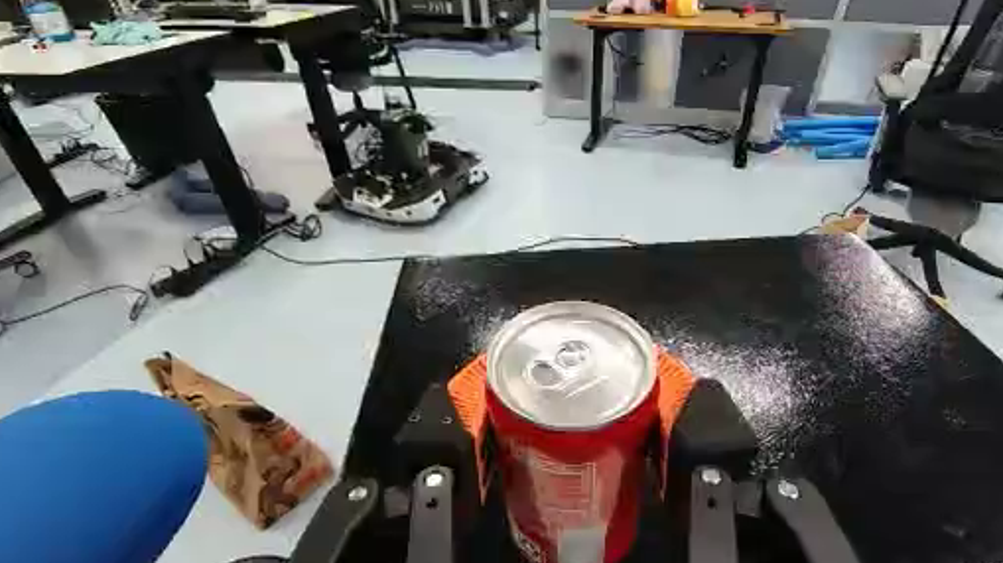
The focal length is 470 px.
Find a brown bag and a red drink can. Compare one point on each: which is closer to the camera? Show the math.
Brown bag: at (245, 443), depth ≈ 92.0 cm
Red drink can: at (572, 473), depth ≈ 14.8 cm
Compare the depths: 14.8 < 92.0
Closer to the camera: red drink can
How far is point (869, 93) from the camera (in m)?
2.787
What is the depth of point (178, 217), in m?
2.179
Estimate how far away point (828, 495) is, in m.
0.265
